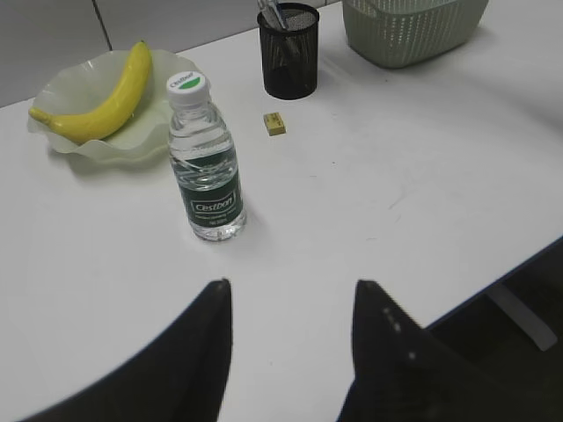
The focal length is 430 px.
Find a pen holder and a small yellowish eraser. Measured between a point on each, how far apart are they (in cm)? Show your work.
Pen holder: at (290, 52), depth ≈ 55.5 cm
Small yellowish eraser: at (273, 119), depth ≈ 55.9 cm
Offset across the image ≈ 8.7 cm
Depth offset = 55.9 - 55.5 = 0.4 cm
Total distance = sqrt(offset across the image^2 + depth offset^2) = sqrt(8.7^2 + 0.4^2) = 8.7 cm
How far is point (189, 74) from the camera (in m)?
0.341
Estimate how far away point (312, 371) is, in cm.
34.8
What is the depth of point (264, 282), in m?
0.405
